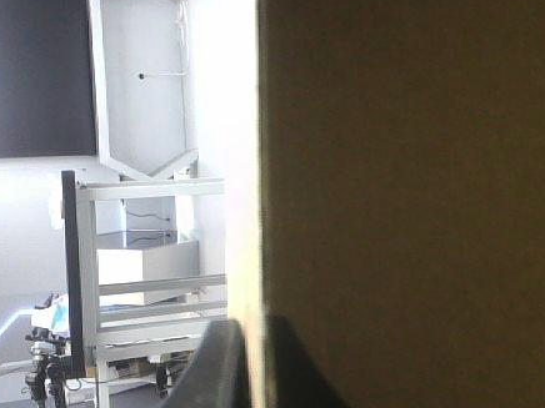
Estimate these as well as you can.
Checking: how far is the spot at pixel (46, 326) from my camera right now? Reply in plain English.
The depth is 2.81 metres.

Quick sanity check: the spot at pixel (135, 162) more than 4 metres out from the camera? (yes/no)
Yes.

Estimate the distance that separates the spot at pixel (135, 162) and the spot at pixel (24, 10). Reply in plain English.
My estimate is 1.77 metres.

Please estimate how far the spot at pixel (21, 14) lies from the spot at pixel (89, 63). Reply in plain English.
Approximately 0.75 metres.

